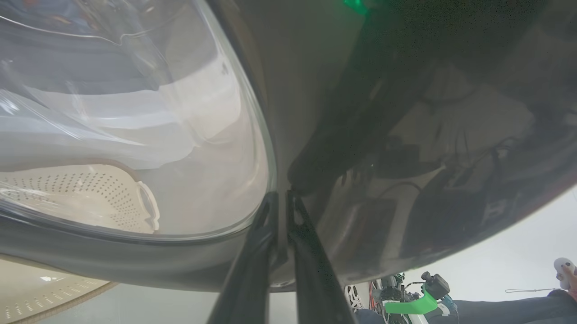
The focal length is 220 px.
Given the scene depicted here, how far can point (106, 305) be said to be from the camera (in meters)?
0.437

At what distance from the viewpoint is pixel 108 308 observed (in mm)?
435
